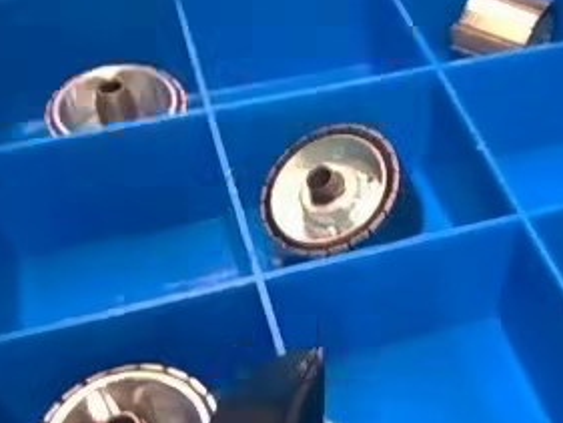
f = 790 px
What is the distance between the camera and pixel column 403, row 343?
About 180 millimeters.
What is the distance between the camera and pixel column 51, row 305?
About 190 millimeters.
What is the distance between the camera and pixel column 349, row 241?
About 172 millimeters.
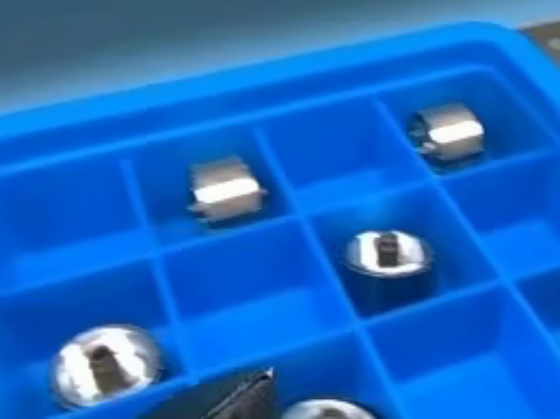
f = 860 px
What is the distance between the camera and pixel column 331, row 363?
About 268 millimeters.
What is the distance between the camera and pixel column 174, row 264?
About 301 millimeters.
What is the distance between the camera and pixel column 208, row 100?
About 340 millimeters.
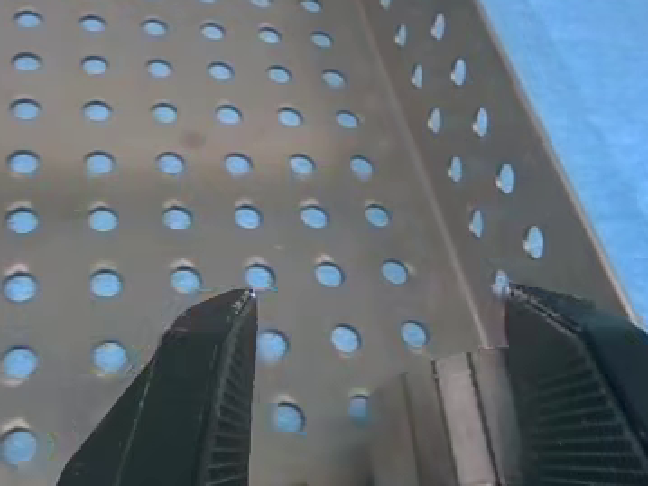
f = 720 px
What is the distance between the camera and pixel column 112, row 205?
About 159 millimeters.
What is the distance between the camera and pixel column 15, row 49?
About 176 millimeters.
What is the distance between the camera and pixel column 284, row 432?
About 140 millimeters.
